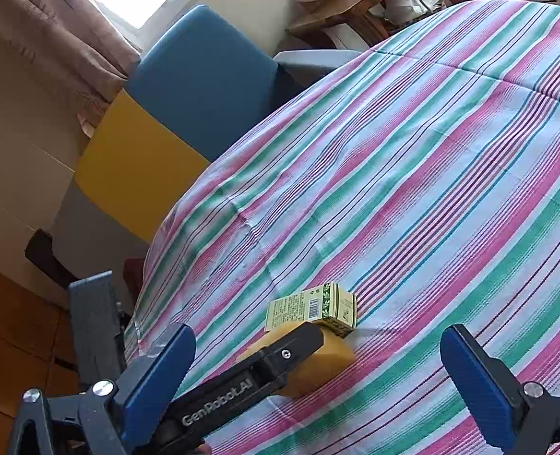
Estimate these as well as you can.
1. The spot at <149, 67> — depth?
79cm
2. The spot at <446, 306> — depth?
17cm
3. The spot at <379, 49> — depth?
40cm
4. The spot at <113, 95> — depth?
91cm
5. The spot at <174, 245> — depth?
47cm
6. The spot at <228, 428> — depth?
25cm
